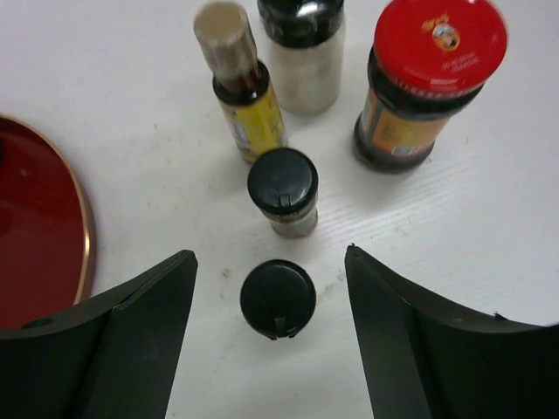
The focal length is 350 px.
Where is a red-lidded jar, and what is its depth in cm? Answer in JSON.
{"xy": [438, 48], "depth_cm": 17.2}
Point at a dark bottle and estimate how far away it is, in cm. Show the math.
Pixel: (243, 89)
Opposite edges: (213, 89), (266, 69)
Span in the image = √((266 - 213)² + (89 - 69)²) = 57 px
True span ≈ 3.5 cm
Distance = focal length × true span / span in the image = 350 × 3.5 / 57 = 21.5 cm
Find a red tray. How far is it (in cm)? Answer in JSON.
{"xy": [47, 262], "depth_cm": 30.6}
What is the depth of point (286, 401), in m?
0.26
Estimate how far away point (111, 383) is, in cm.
7.7
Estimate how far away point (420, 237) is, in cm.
28.2
